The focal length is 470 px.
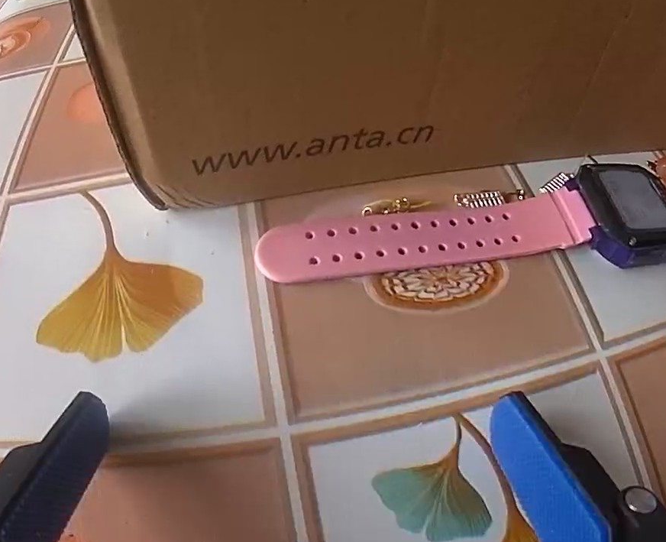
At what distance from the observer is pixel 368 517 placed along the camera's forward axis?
0.104m

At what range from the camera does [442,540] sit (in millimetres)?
101

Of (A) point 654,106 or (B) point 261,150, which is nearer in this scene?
(B) point 261,150

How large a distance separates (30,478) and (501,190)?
0.169 m

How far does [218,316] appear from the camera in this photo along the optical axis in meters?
0.132

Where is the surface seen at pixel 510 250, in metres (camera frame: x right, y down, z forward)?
(0.059, -0.007, 0.148)

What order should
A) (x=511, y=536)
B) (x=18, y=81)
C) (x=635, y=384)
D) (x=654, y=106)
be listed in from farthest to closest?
(x=18, y=81)
(x=654, y=106)
(x=635, y=384)
(x=511, y=536)

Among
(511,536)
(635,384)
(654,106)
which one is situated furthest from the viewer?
(654,106)

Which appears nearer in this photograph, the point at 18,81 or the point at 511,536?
the point at 511,536

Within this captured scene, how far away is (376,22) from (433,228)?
68 mm

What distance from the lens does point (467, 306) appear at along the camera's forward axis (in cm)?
13.9

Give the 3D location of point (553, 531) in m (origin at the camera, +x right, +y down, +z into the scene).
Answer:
(0.046, 0.052, 0.078)

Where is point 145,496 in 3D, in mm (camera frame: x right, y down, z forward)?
(-46, 57, 102)

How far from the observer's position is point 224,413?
0.116 meters

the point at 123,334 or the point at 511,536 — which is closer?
the point at 511,536

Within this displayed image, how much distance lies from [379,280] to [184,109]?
75mm

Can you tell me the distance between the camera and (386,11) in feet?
0.348

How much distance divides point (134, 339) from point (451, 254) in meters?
0.100

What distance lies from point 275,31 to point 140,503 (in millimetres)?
122

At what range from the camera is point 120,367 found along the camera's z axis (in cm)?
12.1

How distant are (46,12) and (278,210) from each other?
0.848ft

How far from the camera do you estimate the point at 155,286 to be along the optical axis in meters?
0.136

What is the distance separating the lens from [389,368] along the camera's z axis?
0.416 feet
